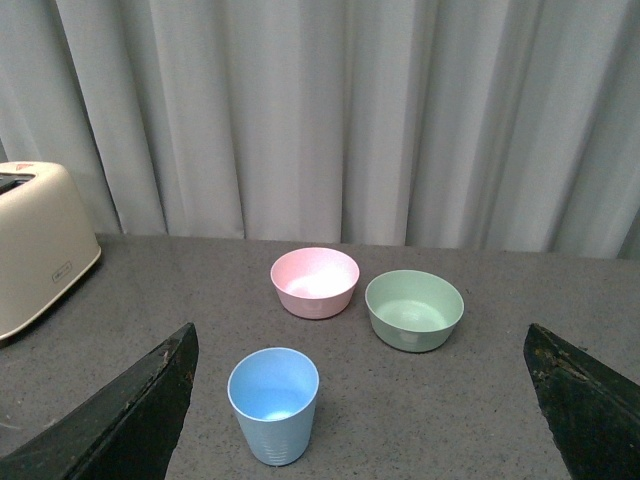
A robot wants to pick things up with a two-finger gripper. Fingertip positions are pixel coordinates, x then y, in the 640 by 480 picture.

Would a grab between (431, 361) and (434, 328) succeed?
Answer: Yes

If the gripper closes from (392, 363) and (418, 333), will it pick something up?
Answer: Yes

